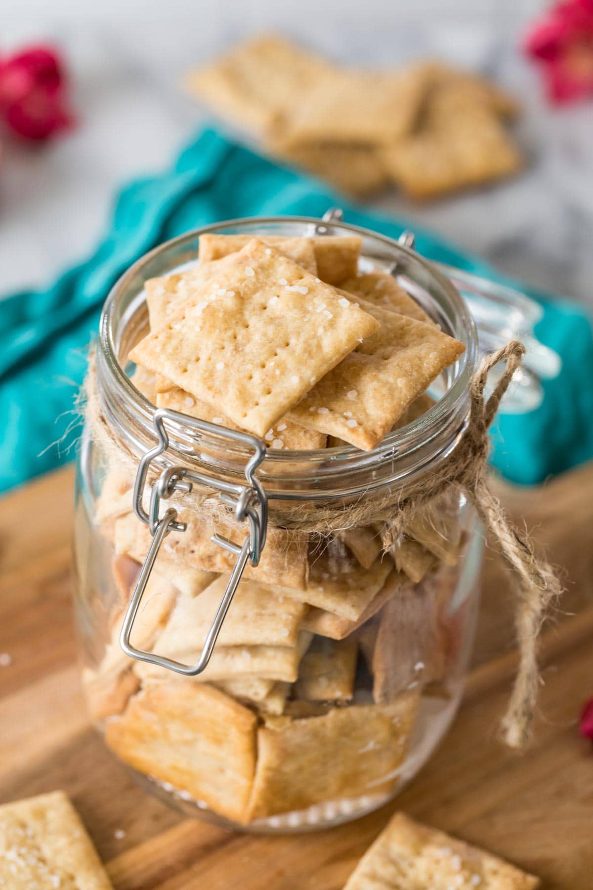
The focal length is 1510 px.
Can u tell how long the metal wire clasp is
Use inches. Format: JSON
Answer:
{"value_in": 2.3}
I need the width of the square cracker at (256, 338). Use inches. Format: JSON
Answer:
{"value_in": 1.6}
What would you say the width of the metal wire clasp is, in inches? Format: JSON
Answer:
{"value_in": 1.2}
Give me the longest visible dimension of the glass jar at (275, 649). Use inches. Format: JSON
Answer:
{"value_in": 6.1}
Not the length, the width: how wide is the glass jar at (275, 649), in inches? Format: JSON
Answer:
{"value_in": 4.0}
